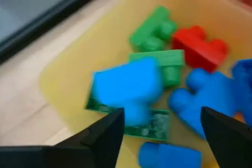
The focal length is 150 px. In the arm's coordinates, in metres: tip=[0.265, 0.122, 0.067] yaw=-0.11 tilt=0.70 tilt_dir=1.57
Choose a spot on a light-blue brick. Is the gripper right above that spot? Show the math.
Light-blue brick: pixel (130, 88)
Spot straight below the gripper: (162, 121)
Offset right in the image ≈ -0.028 m
Offset up in the image ≈ 0.025 m
Image right, in the arm's axes = (cos(yaw), sin(yaw)) = (cos(-0.11), sin(-0.11)) = (0.994, -0.110)
Image up, in the arm's axes = (-sin(yaw), cos(yaw)) = (0.110, 0.994)
Move = offset right × image right + offset up × image up = -0.028 × (0.994, -0.110) + 0.025 × (0.110, 0.994) = (-0.025, 0.028) m
Target = tip + move = (0.265, 0.122) + (-0.025, 0.028) = (0.240, 0.150) m
Distance to move = √((-0.025)² + 0.028²) = 0.038 m
Lined up (within 0.02 m)? 0.038 ≥ 0.02, so no
